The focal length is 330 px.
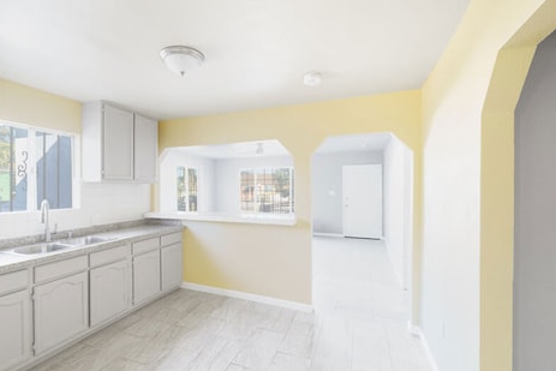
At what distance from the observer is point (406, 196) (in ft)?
13.6

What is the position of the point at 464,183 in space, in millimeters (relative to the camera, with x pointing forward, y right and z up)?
(1882, 999, 11)

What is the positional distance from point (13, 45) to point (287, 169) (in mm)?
6527

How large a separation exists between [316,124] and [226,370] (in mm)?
2398

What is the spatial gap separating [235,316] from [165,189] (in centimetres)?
381

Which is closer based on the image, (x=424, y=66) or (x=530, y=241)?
(x=530, y=241)

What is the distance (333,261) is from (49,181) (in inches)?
168

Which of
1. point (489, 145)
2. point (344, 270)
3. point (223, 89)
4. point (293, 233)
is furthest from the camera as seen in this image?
point (344, 270)

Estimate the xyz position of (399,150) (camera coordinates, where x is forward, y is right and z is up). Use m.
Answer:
(4.74, 1.66, 0.48)

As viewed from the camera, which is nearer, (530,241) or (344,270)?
(530,241)

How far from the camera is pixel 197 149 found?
6.51m

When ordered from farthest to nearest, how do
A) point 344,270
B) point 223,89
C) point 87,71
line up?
point 344,270 → point 223,89 → point 87,71

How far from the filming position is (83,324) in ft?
8.30

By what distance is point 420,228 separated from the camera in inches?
118

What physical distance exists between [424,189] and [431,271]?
2.32 feet

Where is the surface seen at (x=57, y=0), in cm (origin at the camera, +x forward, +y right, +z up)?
(157, -113, 94)

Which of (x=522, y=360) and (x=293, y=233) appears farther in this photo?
(x=293, y=233)

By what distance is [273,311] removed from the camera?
3360 millimetres

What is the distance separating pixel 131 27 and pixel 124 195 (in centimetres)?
235

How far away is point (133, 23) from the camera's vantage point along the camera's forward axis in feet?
5.91

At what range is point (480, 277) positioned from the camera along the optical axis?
164 centimetres

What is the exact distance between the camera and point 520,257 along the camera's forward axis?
168cm

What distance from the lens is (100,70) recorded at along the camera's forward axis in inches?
94.5
